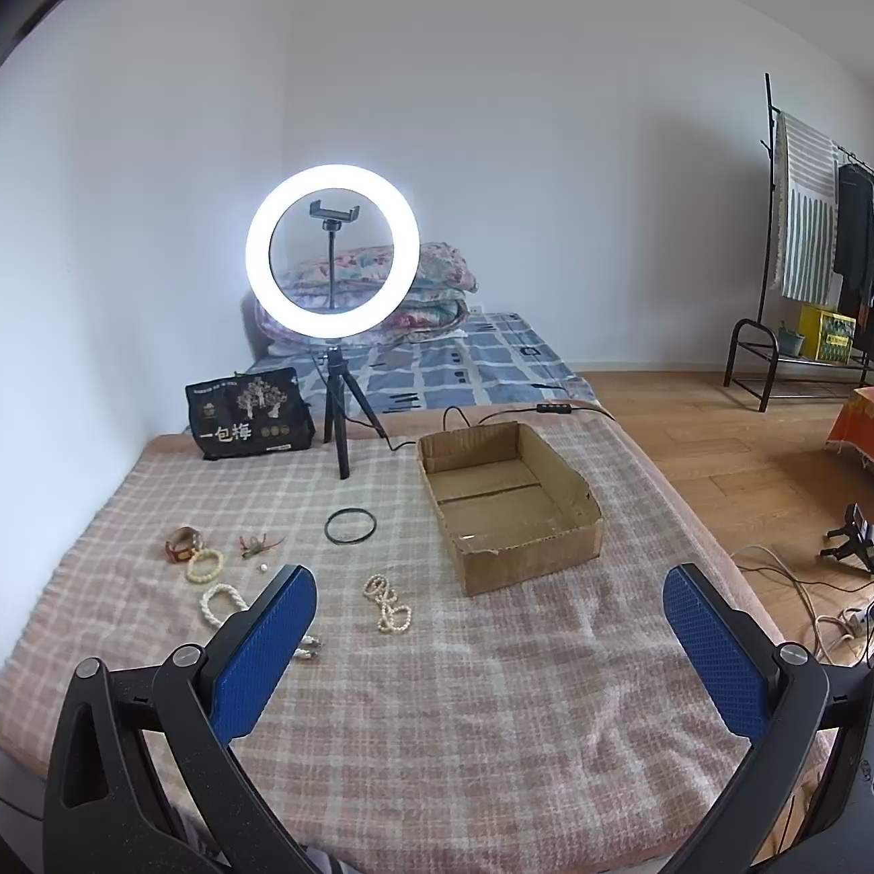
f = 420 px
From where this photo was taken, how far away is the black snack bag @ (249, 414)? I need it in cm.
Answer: About 64.1 cm.
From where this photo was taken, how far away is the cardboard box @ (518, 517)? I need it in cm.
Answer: About 52.0 cm.
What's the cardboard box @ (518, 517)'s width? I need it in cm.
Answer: It measures about 18.5 cm.
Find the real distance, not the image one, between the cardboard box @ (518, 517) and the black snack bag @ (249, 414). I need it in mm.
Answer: Close to 497 mm.
